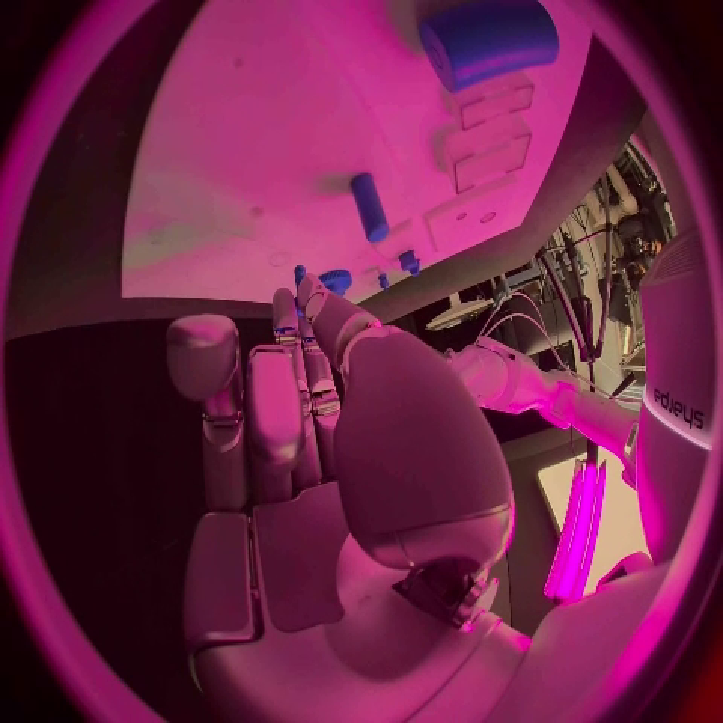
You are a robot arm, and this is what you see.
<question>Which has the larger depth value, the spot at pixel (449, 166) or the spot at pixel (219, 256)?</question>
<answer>The spot at pixel (219, 256)</answer>
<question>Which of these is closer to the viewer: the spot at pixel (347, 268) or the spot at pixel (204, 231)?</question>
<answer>The spot at pixel (204, 231)</answer>
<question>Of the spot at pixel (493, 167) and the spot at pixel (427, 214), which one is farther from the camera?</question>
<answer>The spot at pixel (427, 214)</answer>
